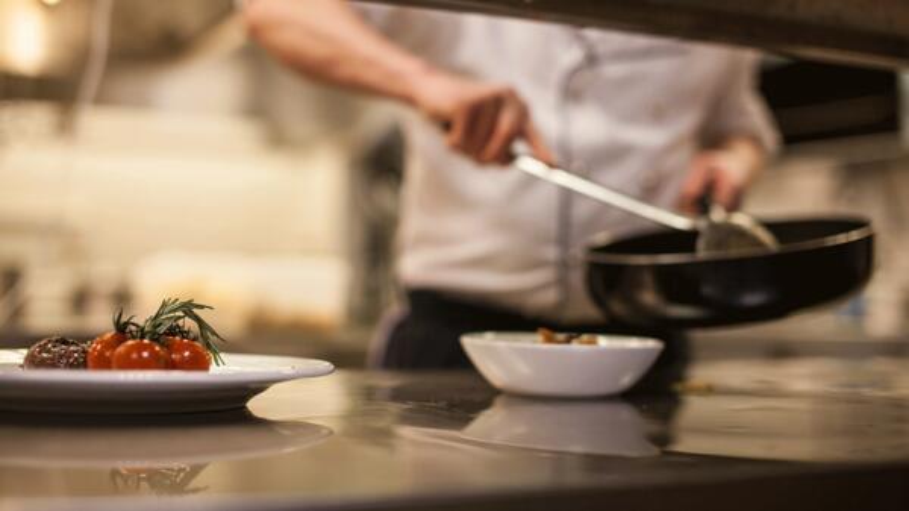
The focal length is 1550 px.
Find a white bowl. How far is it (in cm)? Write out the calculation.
Location: (561, 363)
Edge pixels: (467, 355), (649, 366)
Size in the image = √((649 − 467)² + (366 − 355)²) = 182 px
Actual size ≈ 14.8 cm
Depth = focal length × actual size / size in the image = 1550 × 14.8 / 182 = 126.0 cm
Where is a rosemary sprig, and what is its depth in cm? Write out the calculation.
Location: (179, 328)
Edge pixels: (150, 316), (224, 341)
Size in the image = √((224 − 150)² + (341 − 316)²) = 78 px
Actual size ≈ 5.9 cm
Depth = focal length × actual size / size in the image = 1550 × 5.9 / 78 = 117.2 cm
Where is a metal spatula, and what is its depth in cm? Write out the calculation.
Location: (708, 225)
Edge pixels: (514, 161), (777, 246)
Size in the image = √((777 − 514)² + (246 − 161)²) = 276 px
Actual size ≈ 27.1 cm
Depth = focal length × actual size / size in the image = 1550 × 27.1 / 276 = 152.2 cm
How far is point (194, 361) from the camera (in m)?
1.128
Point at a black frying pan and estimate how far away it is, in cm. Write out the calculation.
Location: (729, 278)
Edge pixels: (590, 290), (871, 260)
Size in the image = √((871 − 590)² + (290 − 260)²) = 283 px
Actual size ≈ 25.4 cm
Depth = focal length × actual size / size in the image = 1550 × 25.4 / 283 = 139.1 cm
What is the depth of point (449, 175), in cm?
186.6
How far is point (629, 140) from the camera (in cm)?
187.0
